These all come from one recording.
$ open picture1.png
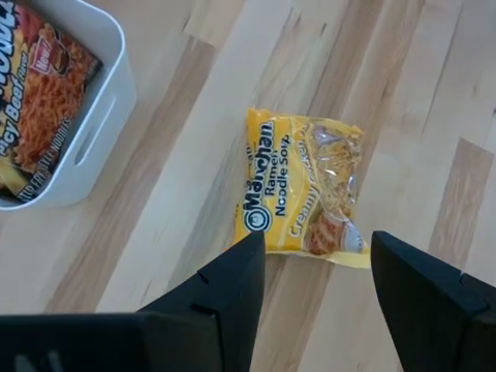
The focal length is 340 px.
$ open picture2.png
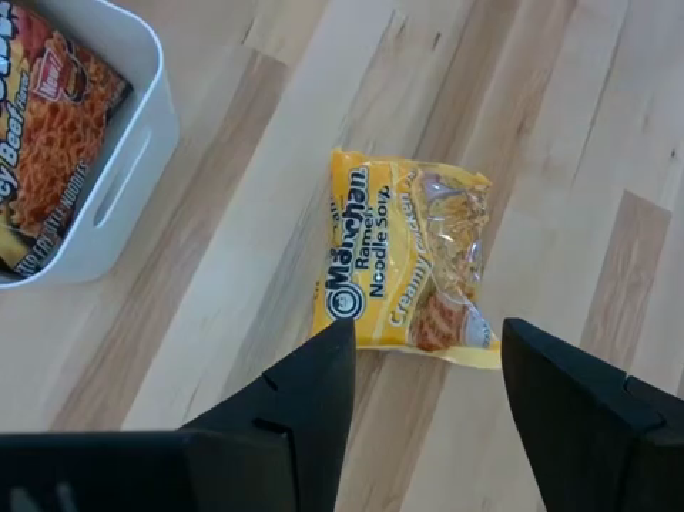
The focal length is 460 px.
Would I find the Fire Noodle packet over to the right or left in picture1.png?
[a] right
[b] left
[b] left
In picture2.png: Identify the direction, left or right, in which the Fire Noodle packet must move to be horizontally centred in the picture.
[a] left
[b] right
[b] right
